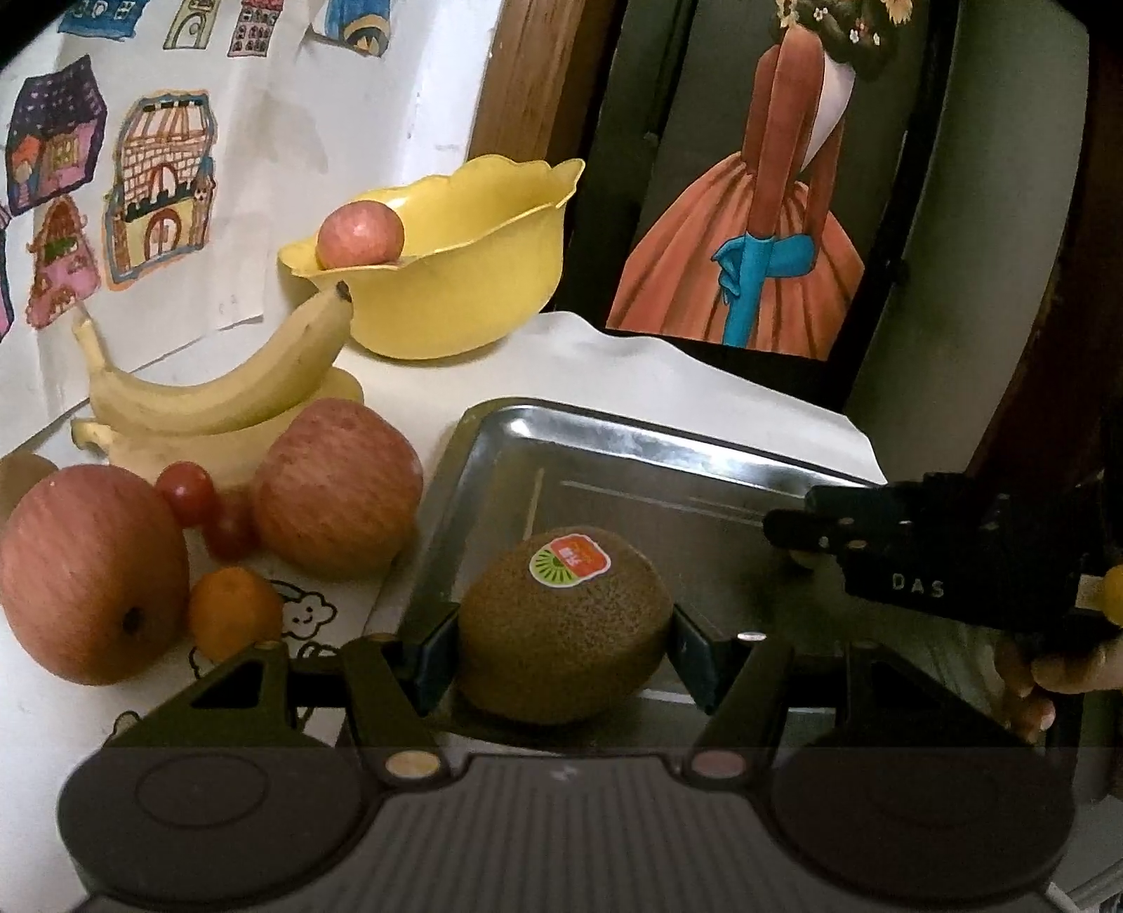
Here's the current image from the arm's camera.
For the small orange at [236, 609], the stationary target, which direction must the yellow bowl at [477, 267] be moved horizontally in the image?
A. left B. right
A. left
Is the small brown-green round fruit at [563, 626] slimmer than 0.02 metres?
A. Yes B. No
B. No
in this photo, which way does the small brown-green round fruit at [563, 626] have to slide to end up at the small orange at [236, 609]: right or left?
A. left B. right
A. left
To end up at the metal tray at [524, 467], should the small orange at [236, 609] be nudged left or right?
A. left B. right
B. right
